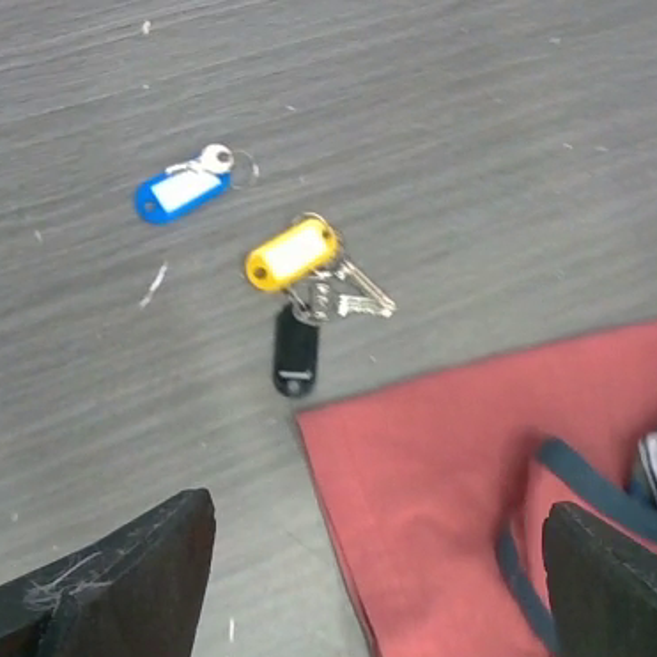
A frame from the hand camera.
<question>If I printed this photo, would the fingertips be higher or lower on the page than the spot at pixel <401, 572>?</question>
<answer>higher</answer>
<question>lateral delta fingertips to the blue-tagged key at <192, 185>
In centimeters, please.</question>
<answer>left 9.2 cm</answer>
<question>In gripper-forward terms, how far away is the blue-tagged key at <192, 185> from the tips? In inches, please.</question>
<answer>about 8.6 in</answer>
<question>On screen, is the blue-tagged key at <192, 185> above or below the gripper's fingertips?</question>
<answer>above</answer>
